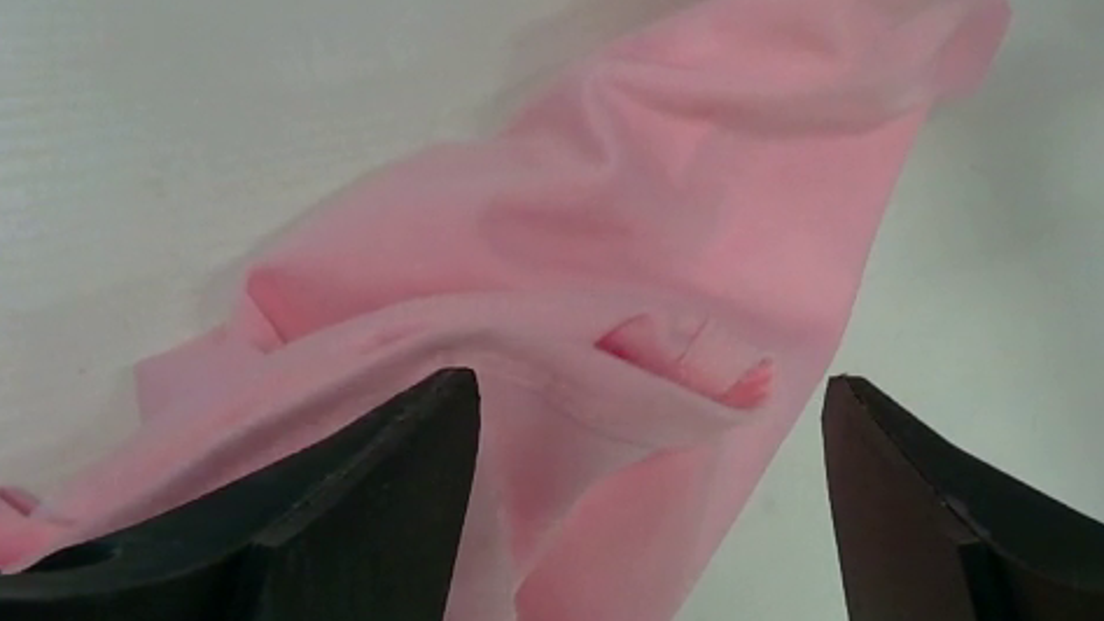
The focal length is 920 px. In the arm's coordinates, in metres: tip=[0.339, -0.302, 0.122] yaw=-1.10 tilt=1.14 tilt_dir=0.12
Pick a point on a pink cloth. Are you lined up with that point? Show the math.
Pink cloth: at (638, 262)
Spot straight below the gripper: (423, 398)
Offset right in the image ≈ 0.045 m
Offset up in the image ≈ 0.035 m
Image right, in the arm's axes = (cos(yaw), sin(yaw)) = (cos(-1.10), sin(-1.10)) = (0.454, -0.891)
Image up, in the arm's axes = (-sin(yaw), cos(yaw)) = (0.891, 0.454)
Move = offset right * image right + offset up * image up = 0.045 * (0.454, -0.891) + 0.035 * (0.891, 0.454) = (0.052, -0.024) m
Goal = tip + move = (0.339, -0.302) + (0.052, -0.024) = (0.391, -0.326) m
Distance to move = sqrt(0.052^2 + (-0.024)^2) = 0.057 m
Lined up (within 0.02 m)? 0.057 >= 0.02, so no
